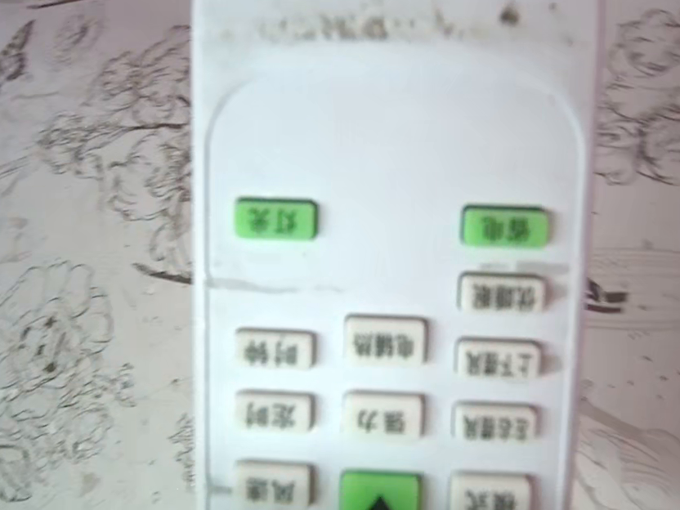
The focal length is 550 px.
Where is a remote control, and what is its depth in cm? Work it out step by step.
Pixel: (390, 163)
Opposite edges: (193, 325), (581, 325)
Size in the image = 581 - 193 = 388 px
True size ≈ 5.3 cm
Distance from the camera = focal length × true size / size in the image = 550 × 5.3 / 388 = 7.5 cm
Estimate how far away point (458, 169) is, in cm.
7.2
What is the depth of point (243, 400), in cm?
7.7
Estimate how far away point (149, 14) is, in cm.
42.1
